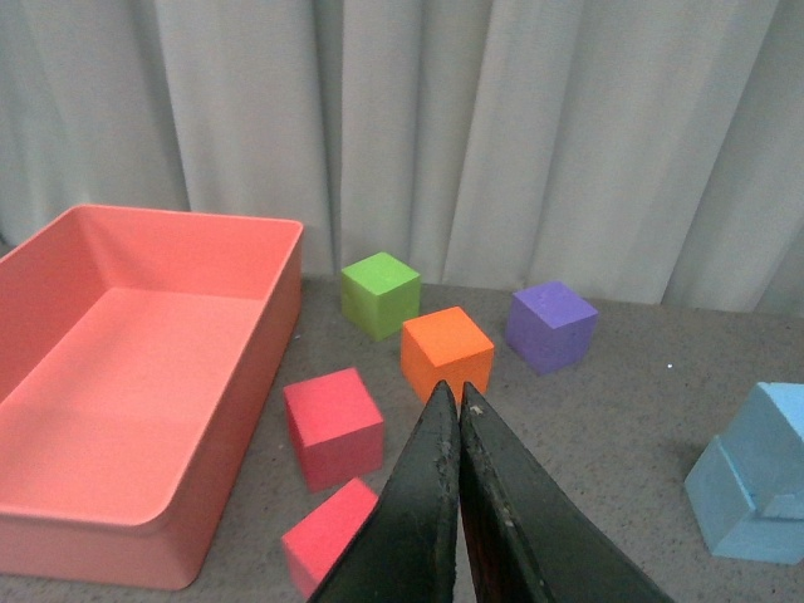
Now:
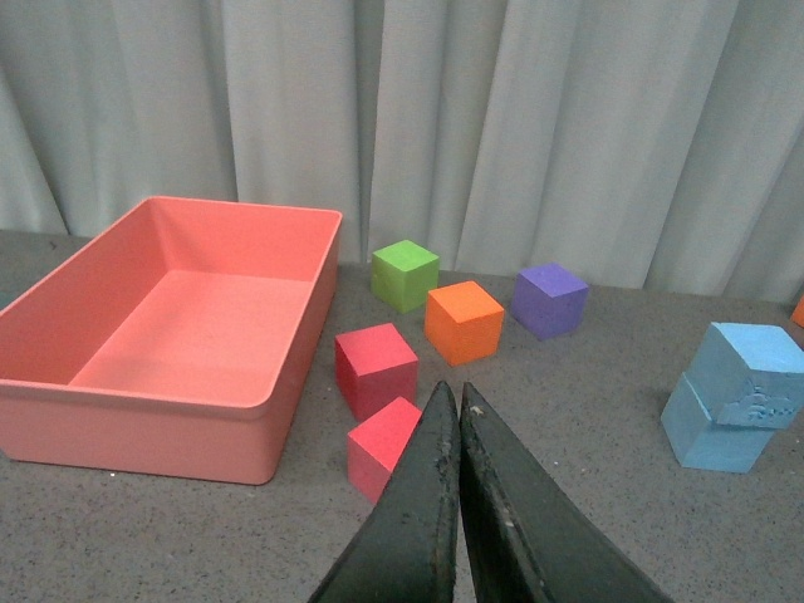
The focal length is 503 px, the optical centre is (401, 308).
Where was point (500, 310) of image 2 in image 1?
[490, 347]
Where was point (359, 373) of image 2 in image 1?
[307, 443]
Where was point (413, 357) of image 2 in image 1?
[377, 417]
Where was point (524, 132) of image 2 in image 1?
[521, 124]
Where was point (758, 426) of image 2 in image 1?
out of view
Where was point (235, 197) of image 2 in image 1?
[184, 199]
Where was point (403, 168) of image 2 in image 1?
[378, 168]
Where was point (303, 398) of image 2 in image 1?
[247, 460]
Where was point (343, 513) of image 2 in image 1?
out of view
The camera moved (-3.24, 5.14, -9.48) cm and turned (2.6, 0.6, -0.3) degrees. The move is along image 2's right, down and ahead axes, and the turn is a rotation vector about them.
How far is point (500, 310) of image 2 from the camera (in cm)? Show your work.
Match in image 1: (490, 347)
Lens distortion: small
With the camera's turn undone = (490, 347) rotated by (-2.6, -0.6, 0.3) degrees = (485, 370)
Shift in y = 370 - 310 = 60 px
Pixels from centre = 370 - 308 = 62 px
Depth = (focal length * move down - pixels from centre * move ahead) / shift = (503 * 5.14 - 62 * (-9.48)) / 60 = (2585.42 - (-587.76)) / 60 = 3173.18 / 60 = 52.9 cm
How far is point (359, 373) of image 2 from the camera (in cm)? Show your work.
Match in image 1: (307, 443)
Lens distortion: small
With the camera's turn undone = (307, 443) rotated by (-2.6, -0.6, 0.3) degrees = (299, 468)
Shift in y = 468 - 373 = 95 px
Pixels from centre = 468 - 308 = 160 px
Depth = (focal length * move down - pixels from centre * move ahead) / shift = (503 * 5.14 - 160 * (-9.48)) / 95 = (2585.42 - (-1516.8)) / 95 = 4102.22 / 95 = 43.2 cm
